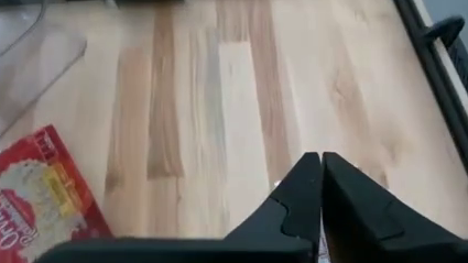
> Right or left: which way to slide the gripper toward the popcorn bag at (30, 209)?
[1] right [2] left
2
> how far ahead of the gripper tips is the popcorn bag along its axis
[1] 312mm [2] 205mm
2
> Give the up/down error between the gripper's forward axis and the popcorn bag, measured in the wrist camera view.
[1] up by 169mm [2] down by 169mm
2
